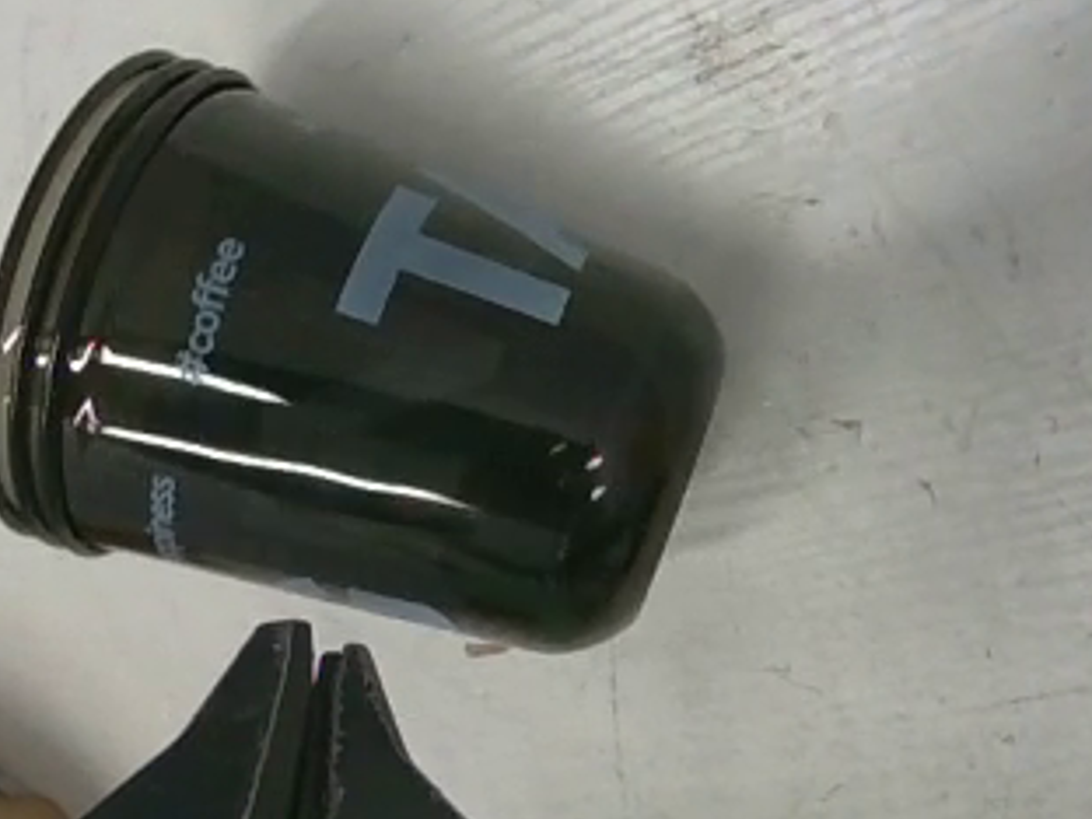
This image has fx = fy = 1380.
Q: Can u tell how long the black cup at pixel (285, 358) is
Give it in millimeters.
A: about 106 mm
Q: How far back from the lens is the black cup at pixel (285, 358) (millimeters)?
A: about 197 mm
Q: the black cup at pixel (285, 358), width
Give it in millimeters.
A: about 67 mm
